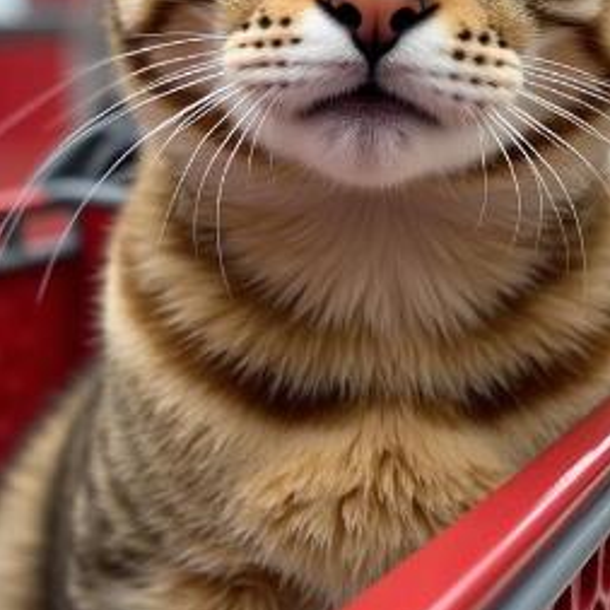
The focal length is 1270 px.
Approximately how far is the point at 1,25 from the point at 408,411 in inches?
97.8

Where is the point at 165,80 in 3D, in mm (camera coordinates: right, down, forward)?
(-90, -145, 819)

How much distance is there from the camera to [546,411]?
2.90 feet

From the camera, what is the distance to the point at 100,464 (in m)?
0.99

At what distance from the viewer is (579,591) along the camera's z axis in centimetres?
67

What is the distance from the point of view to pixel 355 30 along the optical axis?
708mm

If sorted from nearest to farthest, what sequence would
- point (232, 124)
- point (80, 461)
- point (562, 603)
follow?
point (562, 603)
point (232, 124)
point (80, 461)

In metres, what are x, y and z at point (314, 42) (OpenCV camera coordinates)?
(0.01, -0.15, 0.71)

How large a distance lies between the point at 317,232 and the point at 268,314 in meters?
0.07

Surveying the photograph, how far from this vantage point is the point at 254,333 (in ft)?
2.92

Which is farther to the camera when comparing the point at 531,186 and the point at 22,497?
the point at 22,497

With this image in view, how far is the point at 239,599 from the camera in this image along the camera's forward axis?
89 centimetres

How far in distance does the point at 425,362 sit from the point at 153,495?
21 cm

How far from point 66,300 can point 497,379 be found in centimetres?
78

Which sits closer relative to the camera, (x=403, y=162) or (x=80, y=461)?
(x=403, y=162)

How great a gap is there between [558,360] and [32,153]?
259cm

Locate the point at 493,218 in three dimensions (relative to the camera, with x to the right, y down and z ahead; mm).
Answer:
(132, -61, 885)

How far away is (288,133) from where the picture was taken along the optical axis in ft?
2.50

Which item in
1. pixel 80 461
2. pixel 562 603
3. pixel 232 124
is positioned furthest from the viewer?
pixel 80 461

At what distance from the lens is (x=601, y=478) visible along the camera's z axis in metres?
0.63

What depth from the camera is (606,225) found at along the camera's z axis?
0.98 meters

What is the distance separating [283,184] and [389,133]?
136 mm
